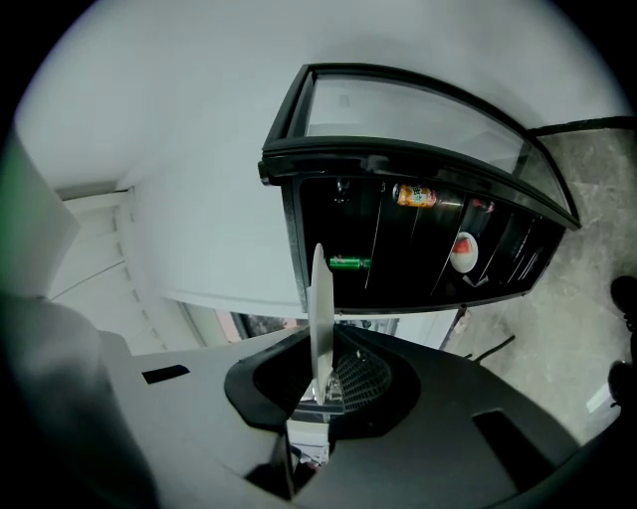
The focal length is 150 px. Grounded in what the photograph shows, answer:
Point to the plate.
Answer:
[318,307]

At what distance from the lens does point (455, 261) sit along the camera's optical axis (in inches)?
18.15

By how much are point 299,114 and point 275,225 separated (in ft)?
1.68

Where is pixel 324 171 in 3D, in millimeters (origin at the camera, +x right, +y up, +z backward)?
(2, 107, -182)

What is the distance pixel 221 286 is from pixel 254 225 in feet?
1.58

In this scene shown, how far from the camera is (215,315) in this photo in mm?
1202

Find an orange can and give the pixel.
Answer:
[416,194]

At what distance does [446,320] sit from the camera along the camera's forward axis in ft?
2.56

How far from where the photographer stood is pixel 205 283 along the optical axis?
81.4cm

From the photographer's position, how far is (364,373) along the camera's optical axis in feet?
0.21

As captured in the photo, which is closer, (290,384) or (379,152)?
(290,384)

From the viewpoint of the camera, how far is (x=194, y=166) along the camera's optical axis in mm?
555

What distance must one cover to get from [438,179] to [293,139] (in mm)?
200

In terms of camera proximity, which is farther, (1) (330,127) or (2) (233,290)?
(2) (233,290)

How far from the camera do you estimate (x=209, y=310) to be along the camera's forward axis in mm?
1191

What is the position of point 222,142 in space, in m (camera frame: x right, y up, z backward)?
(-0.453, 0.497, -0.507)

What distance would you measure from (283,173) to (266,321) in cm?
141.5

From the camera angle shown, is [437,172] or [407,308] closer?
[437,172]

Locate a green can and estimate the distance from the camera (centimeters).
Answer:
(347,262), 45.3 centimeters

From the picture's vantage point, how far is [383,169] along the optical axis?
0.555ft
